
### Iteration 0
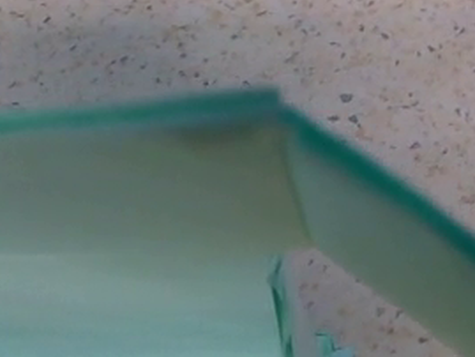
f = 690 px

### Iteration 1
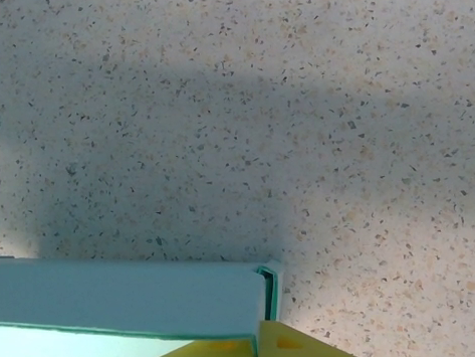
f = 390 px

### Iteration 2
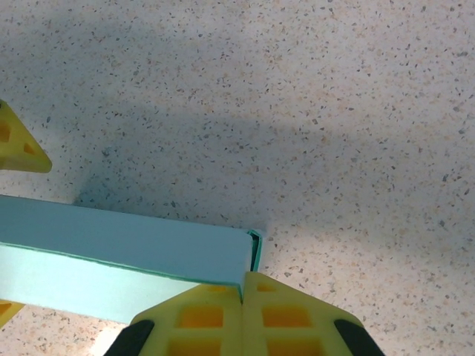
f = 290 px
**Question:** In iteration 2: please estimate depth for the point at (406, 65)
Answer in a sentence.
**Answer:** The depth of the point at (406, 65) is 8.6 inches.

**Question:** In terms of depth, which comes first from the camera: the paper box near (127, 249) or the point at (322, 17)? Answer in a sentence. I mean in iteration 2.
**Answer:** Of the paper box near (127, 249) and the point at (322, 17), the camera is closer to the paper box near (127, 249).

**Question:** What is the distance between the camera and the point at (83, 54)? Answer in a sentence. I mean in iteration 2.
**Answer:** From where the picture was taken, the point at (83, 54) is about 10.0 inches away.

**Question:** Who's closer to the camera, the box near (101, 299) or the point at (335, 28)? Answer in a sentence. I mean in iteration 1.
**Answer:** Between the box near (101, 299) and the point at (335, 28), the one closer to the camera is the box near (101, 299).

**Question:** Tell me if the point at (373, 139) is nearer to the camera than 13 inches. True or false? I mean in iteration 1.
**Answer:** True.

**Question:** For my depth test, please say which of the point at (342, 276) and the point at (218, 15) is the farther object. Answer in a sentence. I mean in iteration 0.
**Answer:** Depth comparison of the point at (342, 276) and the point at (218, 15): the farther is the point at (218, 15).

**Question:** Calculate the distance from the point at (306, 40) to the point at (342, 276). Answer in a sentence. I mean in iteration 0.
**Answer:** As the crow flies, the point at (306, 40) to the point at (342, 276) is 3.6 inches.

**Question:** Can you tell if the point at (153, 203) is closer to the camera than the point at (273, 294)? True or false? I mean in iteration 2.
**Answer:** False.

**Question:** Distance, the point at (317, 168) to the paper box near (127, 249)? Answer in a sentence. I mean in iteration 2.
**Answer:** The vector from the point at (317, 168) to the paper box near (127, 249) has a length of 6.1 inches.

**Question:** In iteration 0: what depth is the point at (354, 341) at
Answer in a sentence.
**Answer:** The point at (354, 341) is at a depth of 7.9 inches.

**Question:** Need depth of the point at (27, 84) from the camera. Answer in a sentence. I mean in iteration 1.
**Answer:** By my estimate, the point at (27, 84) is 10.2 inches from the camera.

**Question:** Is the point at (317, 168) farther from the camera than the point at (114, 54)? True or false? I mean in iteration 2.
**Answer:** False.

